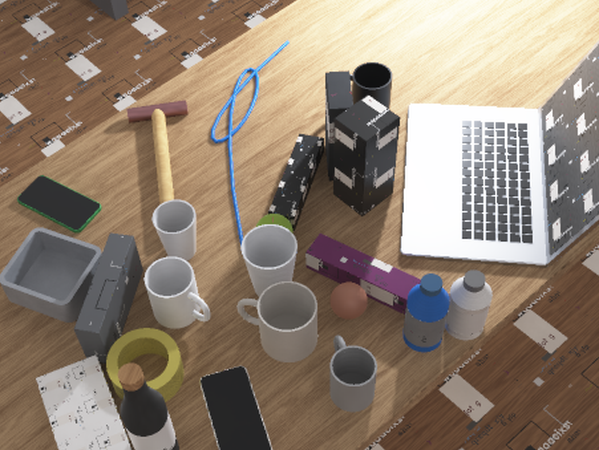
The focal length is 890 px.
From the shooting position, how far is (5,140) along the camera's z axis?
8.315ft

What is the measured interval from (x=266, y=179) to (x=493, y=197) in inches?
15.08

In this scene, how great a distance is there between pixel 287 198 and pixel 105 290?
0.350 m

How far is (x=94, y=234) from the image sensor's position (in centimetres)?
149.8

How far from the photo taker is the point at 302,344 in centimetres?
130.6

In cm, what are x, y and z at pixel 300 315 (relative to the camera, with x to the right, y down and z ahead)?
(0.2, 14.0, 138.3)

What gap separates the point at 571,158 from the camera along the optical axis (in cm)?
145.8

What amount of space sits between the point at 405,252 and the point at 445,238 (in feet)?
0.233

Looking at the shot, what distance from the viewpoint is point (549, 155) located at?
1533 mm

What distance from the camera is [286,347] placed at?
4.273 feet

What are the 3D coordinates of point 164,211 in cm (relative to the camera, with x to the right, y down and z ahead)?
(-21.7, -2.1, 142.8)

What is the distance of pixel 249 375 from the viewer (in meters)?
1.326

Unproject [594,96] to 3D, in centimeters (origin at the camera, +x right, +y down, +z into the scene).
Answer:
(46.2, -20.1, 145.6)

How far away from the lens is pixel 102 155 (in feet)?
5.277

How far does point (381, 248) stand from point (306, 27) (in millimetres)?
563

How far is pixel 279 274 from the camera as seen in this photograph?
1335 millimetres
